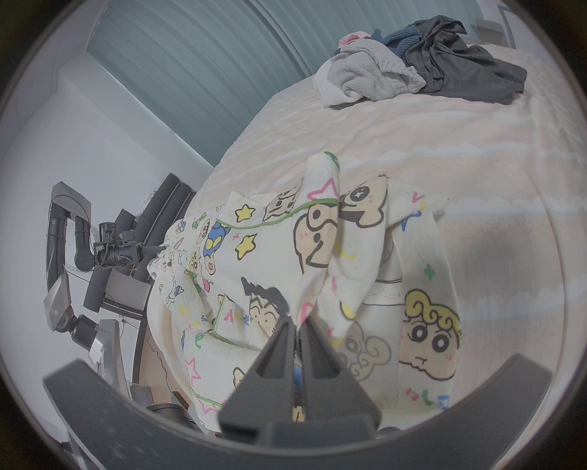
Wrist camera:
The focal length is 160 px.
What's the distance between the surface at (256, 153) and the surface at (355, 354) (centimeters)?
~42.8 centimetres

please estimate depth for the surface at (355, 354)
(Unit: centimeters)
The surface at (355, 354) sits about 8.3 centimetres away.

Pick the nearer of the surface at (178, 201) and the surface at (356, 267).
The surface at (356, 267) is closer to the camera.

